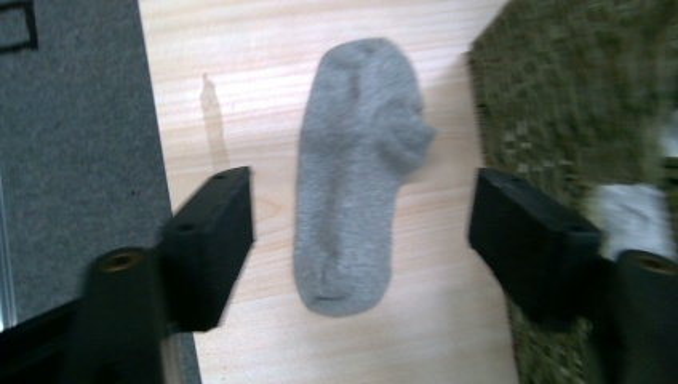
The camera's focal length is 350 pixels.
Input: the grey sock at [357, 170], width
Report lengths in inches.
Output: roughly 2.4 in
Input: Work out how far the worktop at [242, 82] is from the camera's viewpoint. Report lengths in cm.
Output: roughly 19.8 cm
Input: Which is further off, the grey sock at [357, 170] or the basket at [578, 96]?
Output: the grey sock
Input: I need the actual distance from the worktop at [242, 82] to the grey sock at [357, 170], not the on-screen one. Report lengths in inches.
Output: roughly 3.3 in
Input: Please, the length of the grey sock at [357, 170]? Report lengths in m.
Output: roughly 0.158 m
